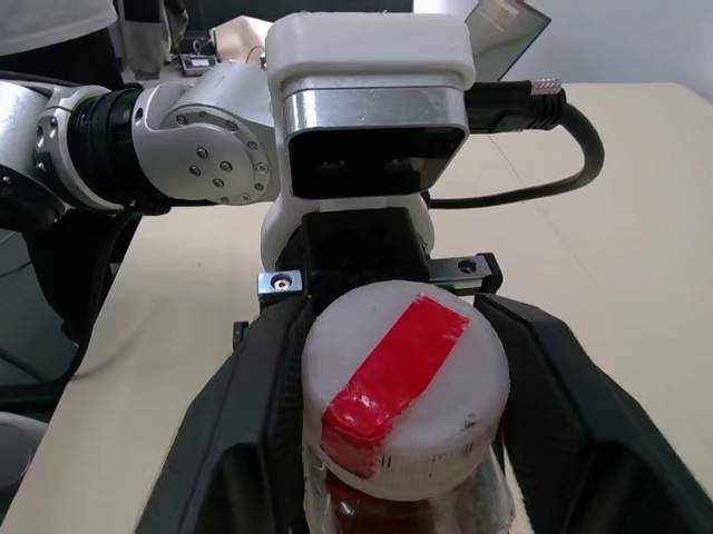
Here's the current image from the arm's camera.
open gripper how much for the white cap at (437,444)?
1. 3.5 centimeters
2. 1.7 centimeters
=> 1
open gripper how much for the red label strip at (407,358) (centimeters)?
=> 1.1 centimeters
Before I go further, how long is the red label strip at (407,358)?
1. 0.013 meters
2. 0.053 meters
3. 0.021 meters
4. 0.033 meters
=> 4
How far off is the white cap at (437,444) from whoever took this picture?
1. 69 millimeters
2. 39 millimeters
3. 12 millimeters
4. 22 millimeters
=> 1
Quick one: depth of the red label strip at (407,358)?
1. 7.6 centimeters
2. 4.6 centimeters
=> 1
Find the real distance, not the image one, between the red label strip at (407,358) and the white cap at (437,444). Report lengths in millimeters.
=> 14 millimeters
